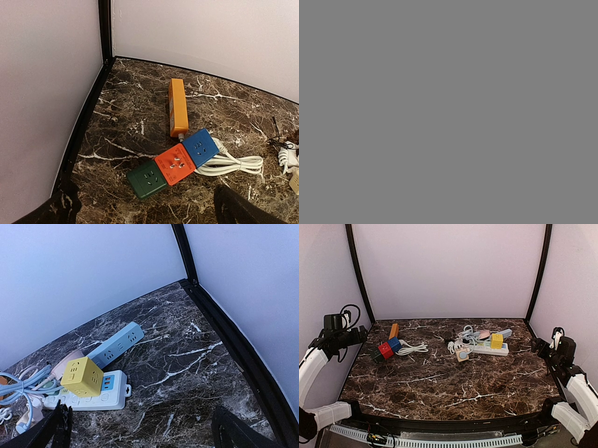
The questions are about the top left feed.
- the orange strip near (177, 106) - width (cm): 4.5
- range to the orange strip near (177, 106) (cm): 36.9
